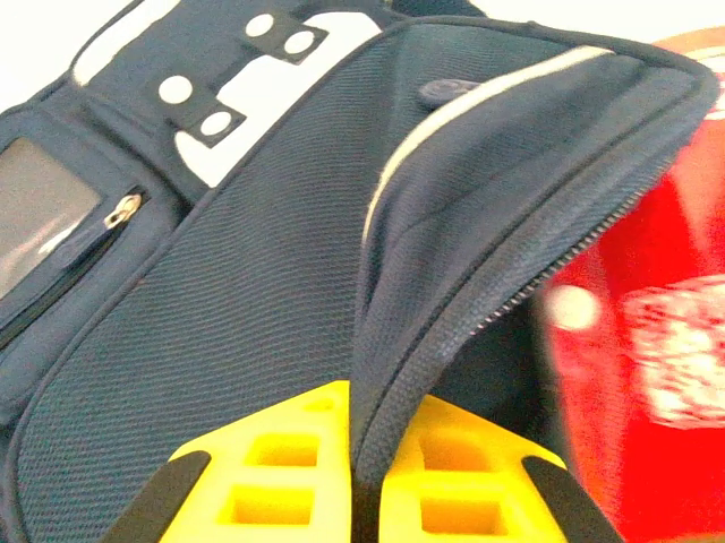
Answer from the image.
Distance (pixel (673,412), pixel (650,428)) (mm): 7
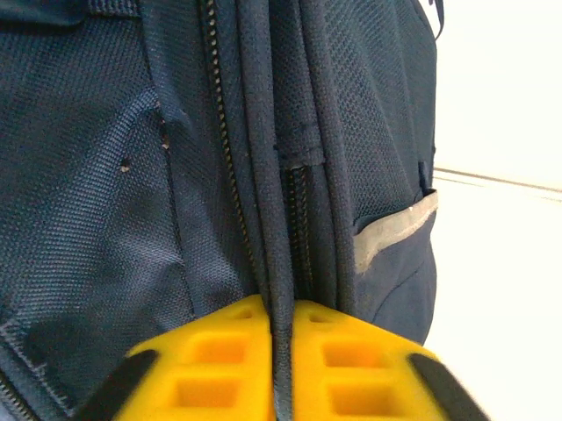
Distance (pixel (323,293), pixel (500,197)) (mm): 789
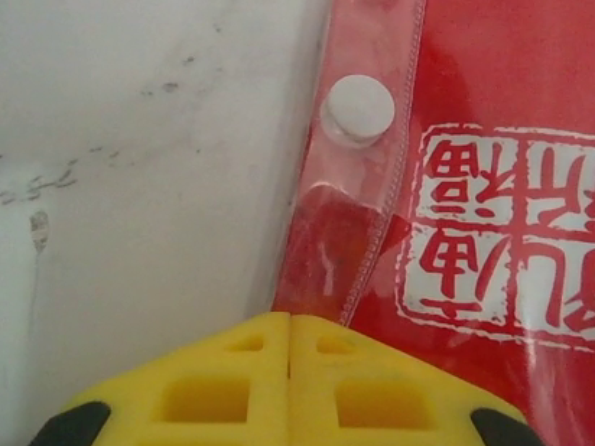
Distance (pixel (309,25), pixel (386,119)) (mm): 26
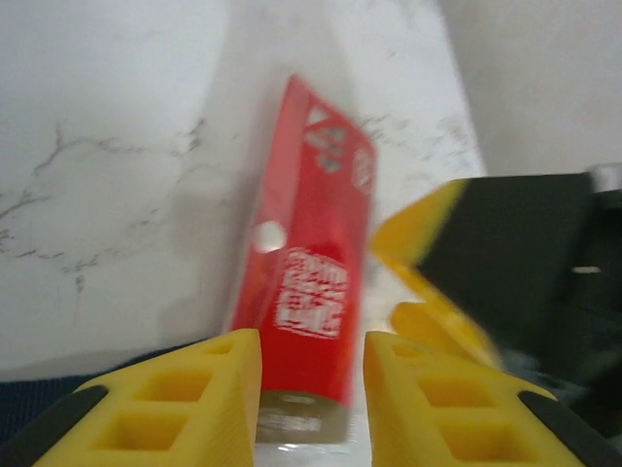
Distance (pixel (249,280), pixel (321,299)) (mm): 39
